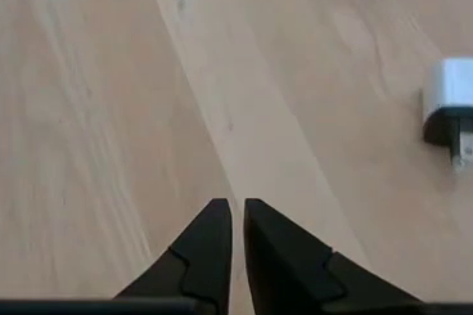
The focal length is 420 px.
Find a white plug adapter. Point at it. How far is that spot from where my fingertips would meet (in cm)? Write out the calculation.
Where the fingertips would meet: at (235, 215), depth ≈ 10.9 cm
White plug adapter: at (463, 102), depth ≈ 18.8 cm
Ahead = object depth - fingertip depth = 18.8 - 10.9 = 7.9 cm
Right of the fingertips ≈ 11.1 cm
Down from the fingertips ≈ -3.8 cm
Straight-line distance = sqrt(ahead^2 + right^2 + down^2) = sqrt(7.9^2 + 11.1^2 + (-3.8)^2) = 14.1 cm
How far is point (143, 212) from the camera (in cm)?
20.7
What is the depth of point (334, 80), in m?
0.231
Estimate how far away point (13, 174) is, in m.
0.220
